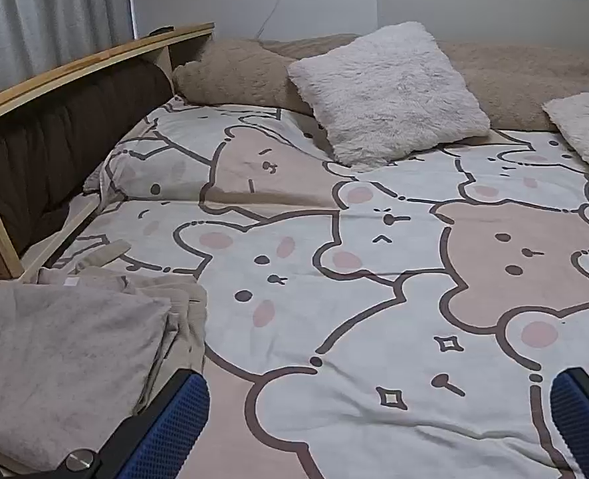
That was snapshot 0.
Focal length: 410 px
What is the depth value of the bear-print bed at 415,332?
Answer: 17.2 in
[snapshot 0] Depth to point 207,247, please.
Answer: 25.7 in
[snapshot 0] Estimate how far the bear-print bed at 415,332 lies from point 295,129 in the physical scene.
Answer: 26.5 in
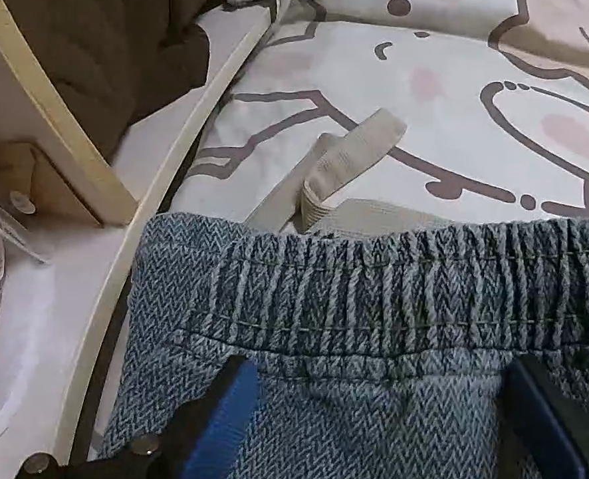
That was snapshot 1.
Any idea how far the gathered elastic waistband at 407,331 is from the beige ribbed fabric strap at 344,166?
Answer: 7.5 in
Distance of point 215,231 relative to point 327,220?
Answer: 5.1 in
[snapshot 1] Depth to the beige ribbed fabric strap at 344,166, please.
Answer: 11.1 in
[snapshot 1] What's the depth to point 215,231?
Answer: 5.5 in
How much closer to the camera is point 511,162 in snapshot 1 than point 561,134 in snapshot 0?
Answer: 24.2 in
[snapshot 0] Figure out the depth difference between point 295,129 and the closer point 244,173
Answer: 8.5 in
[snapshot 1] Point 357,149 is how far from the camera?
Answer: 11.4 in
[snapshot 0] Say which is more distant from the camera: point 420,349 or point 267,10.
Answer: point 267,10
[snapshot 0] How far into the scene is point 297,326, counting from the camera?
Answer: 18.8 in
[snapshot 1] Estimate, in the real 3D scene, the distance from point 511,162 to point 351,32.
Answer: 8.5 in
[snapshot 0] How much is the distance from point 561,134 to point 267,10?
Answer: 39.1 in
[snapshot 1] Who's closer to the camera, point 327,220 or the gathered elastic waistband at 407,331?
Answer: the gathered elastic waistband at 407,331
